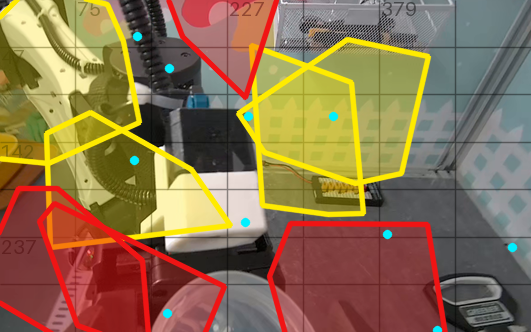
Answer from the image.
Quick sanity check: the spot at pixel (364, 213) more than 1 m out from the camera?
no
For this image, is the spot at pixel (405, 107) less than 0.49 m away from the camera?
no
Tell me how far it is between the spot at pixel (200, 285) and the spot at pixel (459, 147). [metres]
0.913
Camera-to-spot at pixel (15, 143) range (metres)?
0.645
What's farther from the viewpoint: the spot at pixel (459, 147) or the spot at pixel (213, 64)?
spot at pixel (459, 147)
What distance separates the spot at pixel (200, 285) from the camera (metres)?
0.100
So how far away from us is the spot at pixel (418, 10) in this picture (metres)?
0.493
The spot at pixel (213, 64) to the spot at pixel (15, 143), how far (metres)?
0.523
